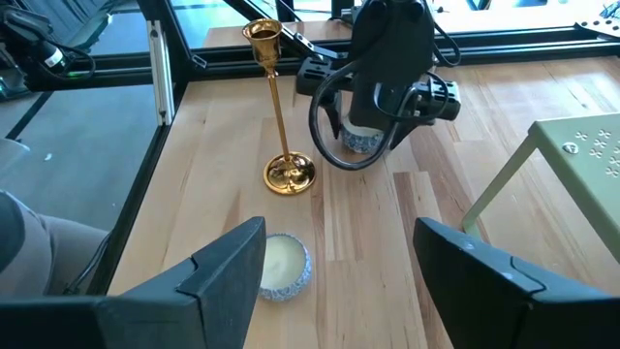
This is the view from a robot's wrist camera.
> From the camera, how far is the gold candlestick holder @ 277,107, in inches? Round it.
12 inches
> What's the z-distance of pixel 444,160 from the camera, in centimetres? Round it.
40 centimetres
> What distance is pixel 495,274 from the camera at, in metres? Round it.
0.07 metres
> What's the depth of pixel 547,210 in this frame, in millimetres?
348 millimetres
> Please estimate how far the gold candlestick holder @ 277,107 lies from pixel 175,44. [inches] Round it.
11 inches
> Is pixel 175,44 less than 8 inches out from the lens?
Nope
